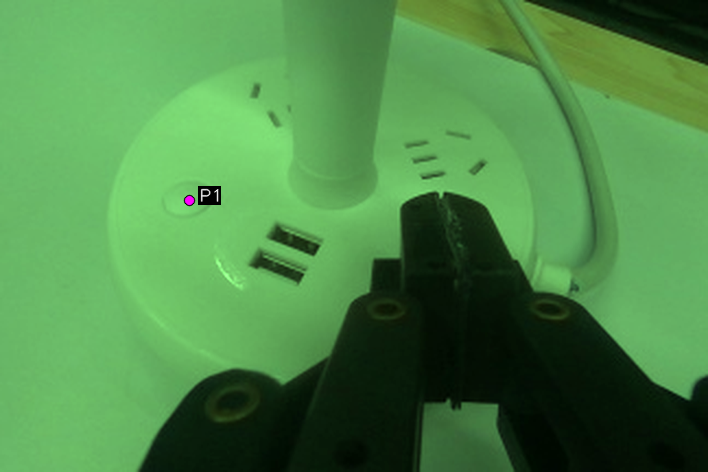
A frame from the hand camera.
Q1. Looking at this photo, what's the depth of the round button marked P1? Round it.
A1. roughly 12 centimetres

